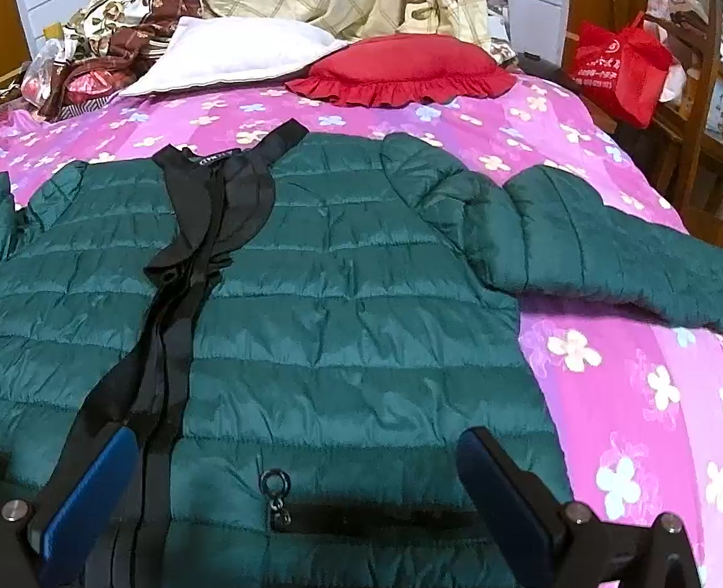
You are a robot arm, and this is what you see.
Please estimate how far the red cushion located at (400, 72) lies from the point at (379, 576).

0.619 metres

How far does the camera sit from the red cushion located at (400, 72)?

0.537 metres

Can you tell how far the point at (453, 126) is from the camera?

0.491 metres

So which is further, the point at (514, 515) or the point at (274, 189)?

The point at (274, 189)

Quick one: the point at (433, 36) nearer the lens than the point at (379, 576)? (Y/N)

N

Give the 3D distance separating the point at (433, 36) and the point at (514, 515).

0.779 metres

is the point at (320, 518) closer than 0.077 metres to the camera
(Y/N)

N

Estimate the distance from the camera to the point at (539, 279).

0.235 metres

